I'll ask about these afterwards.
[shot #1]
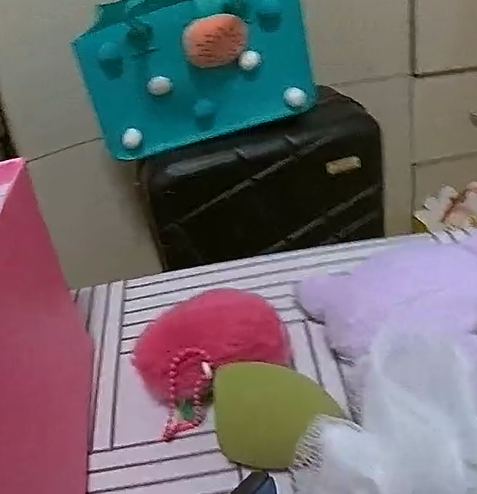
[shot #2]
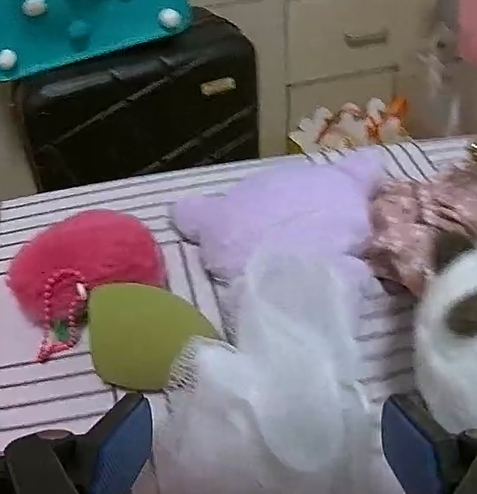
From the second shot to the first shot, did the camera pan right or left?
Left
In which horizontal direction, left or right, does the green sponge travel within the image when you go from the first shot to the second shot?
Left
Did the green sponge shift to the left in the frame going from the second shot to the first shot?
No
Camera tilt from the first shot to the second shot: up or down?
Down
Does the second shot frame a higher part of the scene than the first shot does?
No
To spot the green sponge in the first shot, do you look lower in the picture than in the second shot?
Yes
